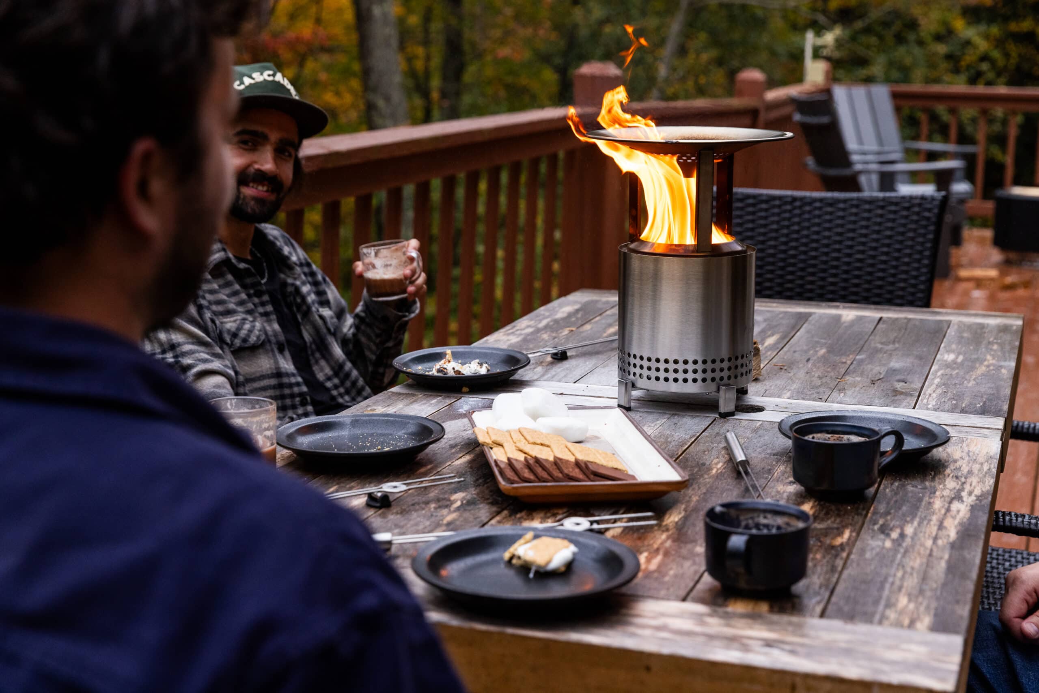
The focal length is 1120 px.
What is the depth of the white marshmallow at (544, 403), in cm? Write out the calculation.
Edge pixels: (522, 404), (565, 404)
True size ≈ 7.5 cm
Apparent size = 565 − 522 = 43 px
Depth = focal length × true size ÷ apparent size = 1120 × 7.5 ÷ 43 = 195.3 cm
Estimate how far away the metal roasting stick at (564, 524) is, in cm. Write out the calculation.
Edge pixels: (374, 540), (652, 516)
True size ≈ 37.0 cm
Apparent size = √((652 − 374)² + (540 − 516)²) = 279 px
Depth = focal length × true size ÷ apparent size = 1120 × 37.0 ÷ 279 = 148.5 cm
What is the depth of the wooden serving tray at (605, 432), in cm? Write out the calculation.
Edge pixels: (488, 464), (671, 459)
True size ≈ 27.6 cm
Apparent size = √((671 − 488)² + (464 − 459)²) = 183 px
Depth = focal length × true size ÷ apparent size = 1120 × 27.6 ÷ 183 = 168.9 cm
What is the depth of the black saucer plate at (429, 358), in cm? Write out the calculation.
Edge pixels: (392, 362), (529, 362)
True size ≈ 29.2 cm
Apparent size = 529 − 392 = 137 px
Depth = focal length × true size ÷ apparent size = 1120 × 29.2 ÷ 137 = 238.7 cm
